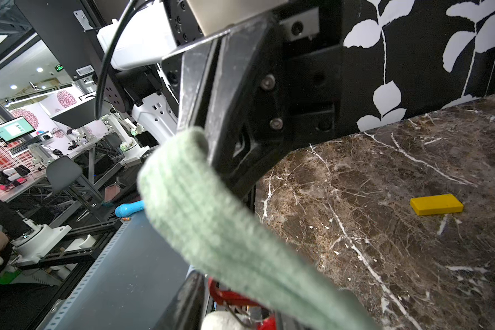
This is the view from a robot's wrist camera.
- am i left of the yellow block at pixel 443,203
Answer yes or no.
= yes
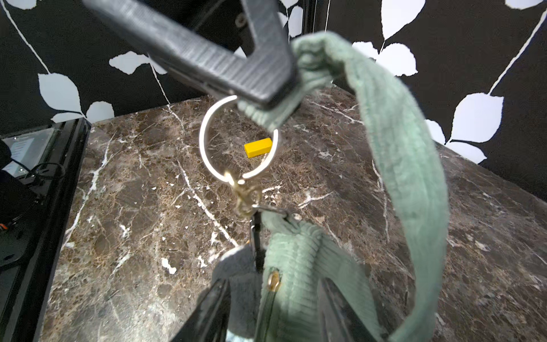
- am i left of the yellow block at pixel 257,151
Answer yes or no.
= no
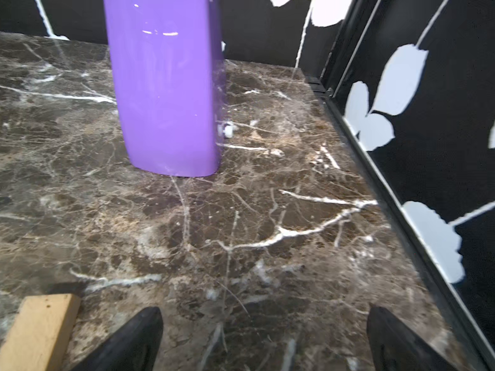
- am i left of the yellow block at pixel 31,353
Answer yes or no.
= no
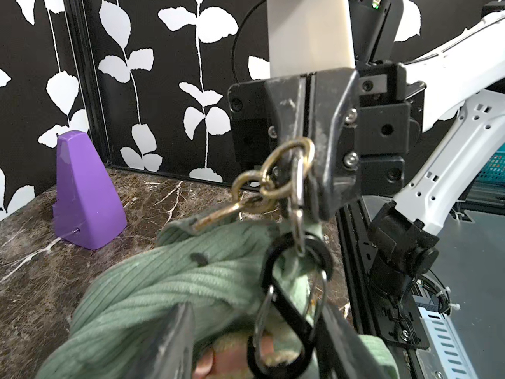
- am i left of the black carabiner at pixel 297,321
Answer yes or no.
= yes
